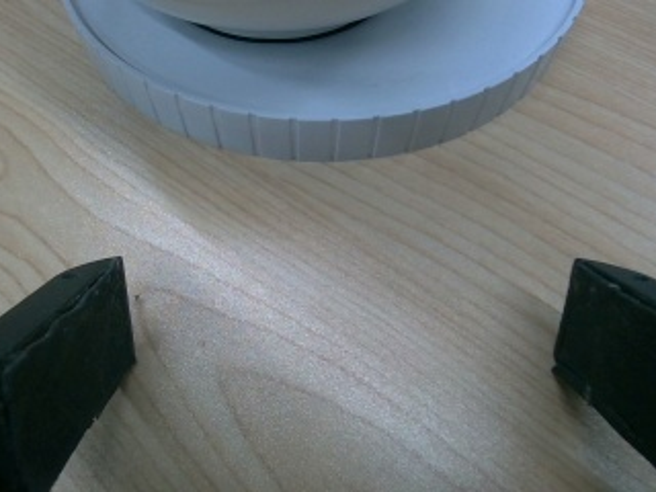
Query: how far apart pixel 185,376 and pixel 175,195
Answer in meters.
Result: 0.046 m
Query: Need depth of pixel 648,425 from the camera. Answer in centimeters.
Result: 6.8 cm
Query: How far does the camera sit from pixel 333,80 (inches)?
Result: 4.5 in
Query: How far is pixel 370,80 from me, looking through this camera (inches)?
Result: 4.6 in
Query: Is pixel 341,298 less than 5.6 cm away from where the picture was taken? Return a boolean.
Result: false
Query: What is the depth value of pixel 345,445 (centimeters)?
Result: 8.7 cm
